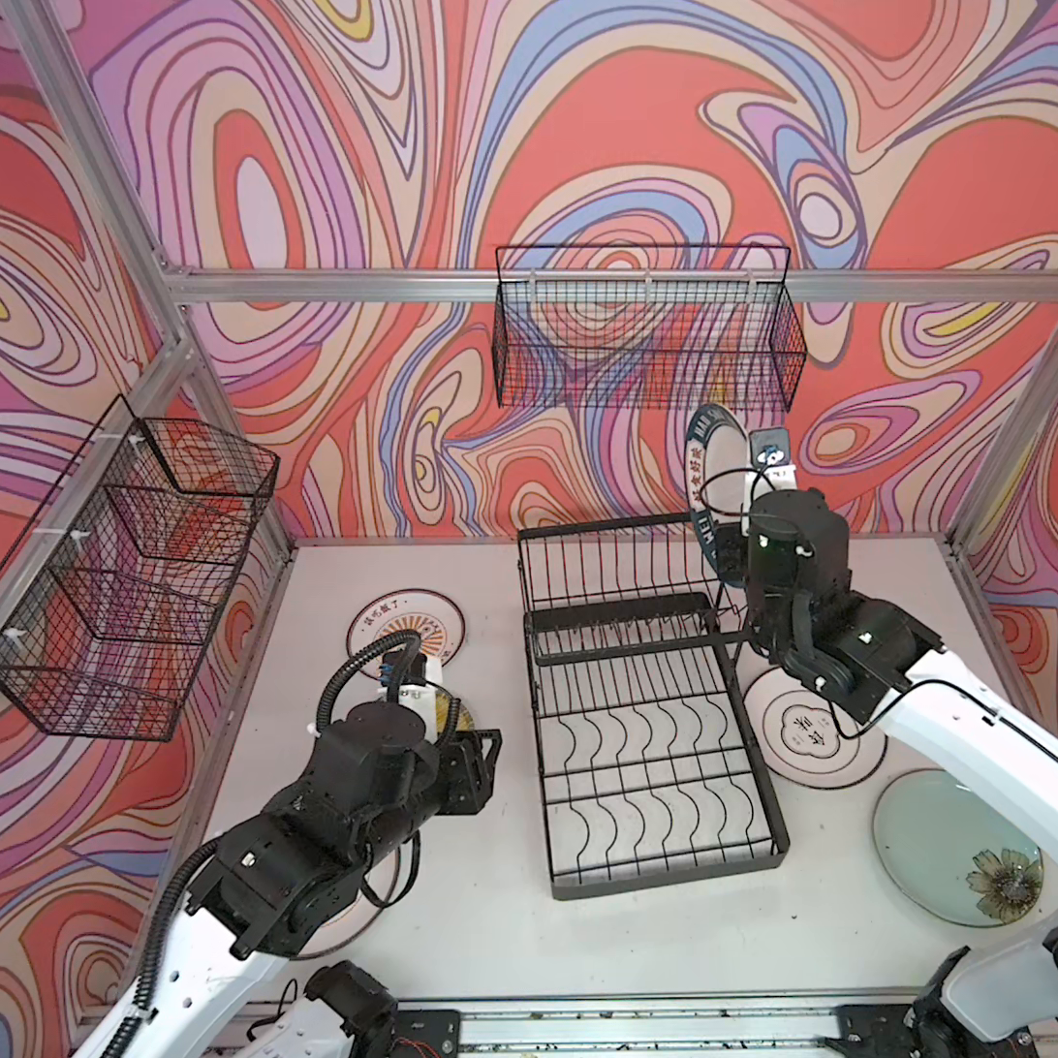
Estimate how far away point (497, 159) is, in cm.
82.7
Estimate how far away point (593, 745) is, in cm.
95.9
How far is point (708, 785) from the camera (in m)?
0.924
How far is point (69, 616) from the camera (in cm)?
72.1
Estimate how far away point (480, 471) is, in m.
1.167
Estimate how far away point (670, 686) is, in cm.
101.3
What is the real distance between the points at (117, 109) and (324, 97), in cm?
22.2
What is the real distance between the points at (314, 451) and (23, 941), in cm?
72.7
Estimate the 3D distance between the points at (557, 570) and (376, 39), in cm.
59.4
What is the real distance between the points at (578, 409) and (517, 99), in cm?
40.3
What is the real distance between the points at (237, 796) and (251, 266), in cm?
68.7
